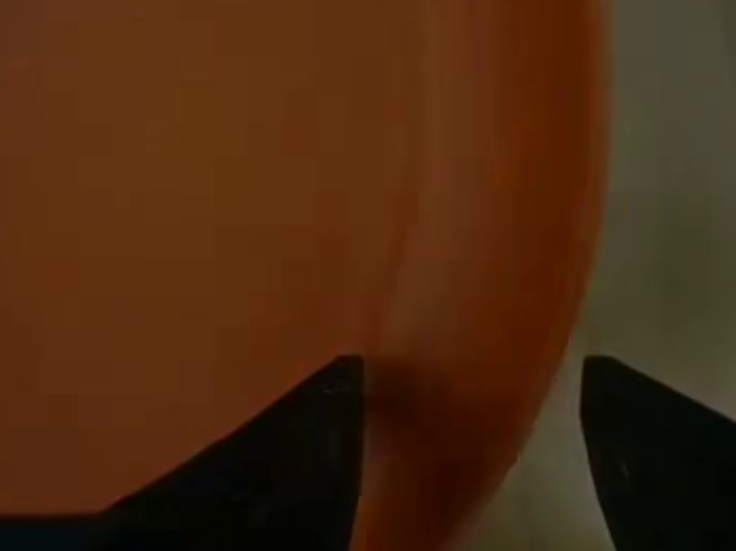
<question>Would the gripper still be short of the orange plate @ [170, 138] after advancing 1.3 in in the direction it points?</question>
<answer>No.</answer>
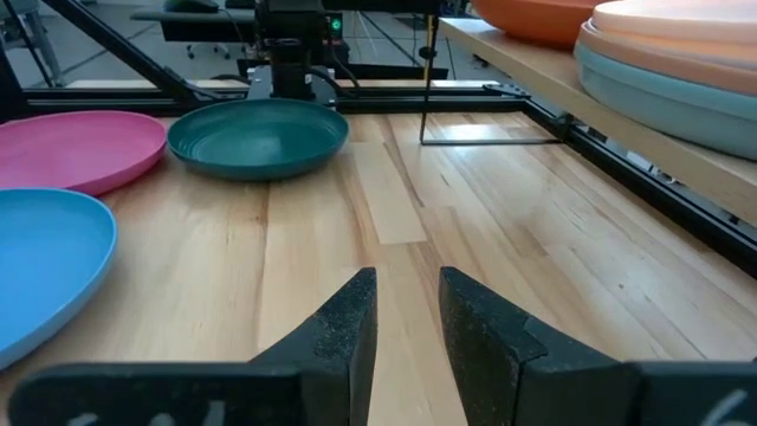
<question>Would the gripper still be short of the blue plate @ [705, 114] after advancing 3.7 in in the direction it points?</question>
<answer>No.</answer>
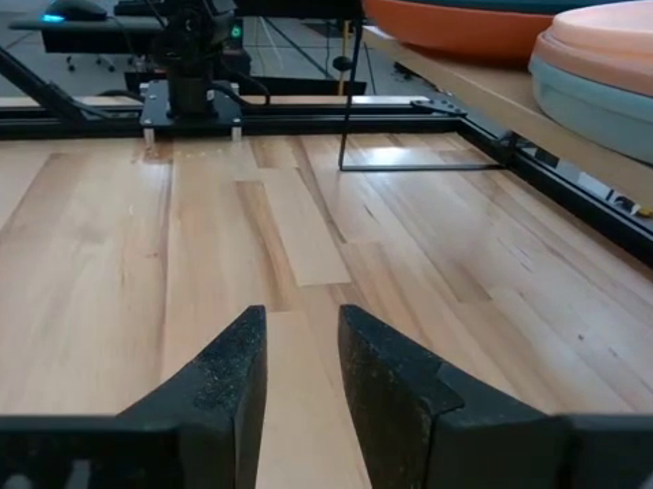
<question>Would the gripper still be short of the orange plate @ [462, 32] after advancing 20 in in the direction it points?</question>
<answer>No.</answer>
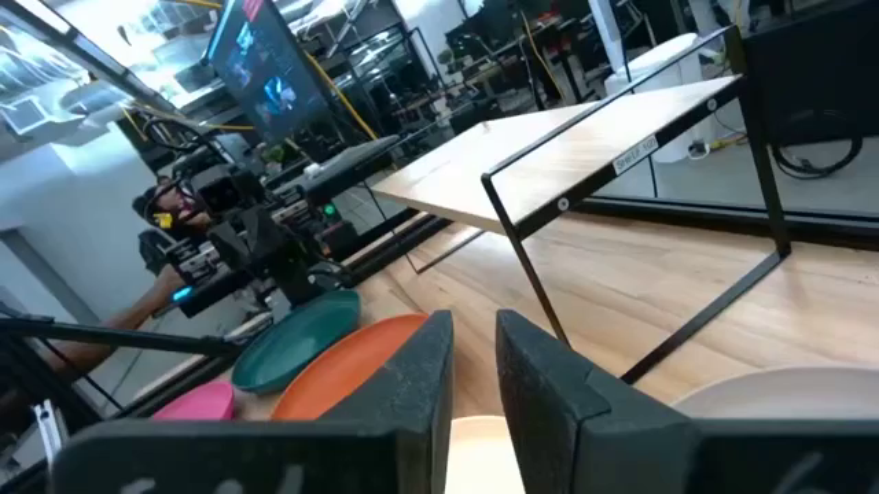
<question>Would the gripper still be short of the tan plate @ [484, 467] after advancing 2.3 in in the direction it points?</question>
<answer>Yes.</answer>
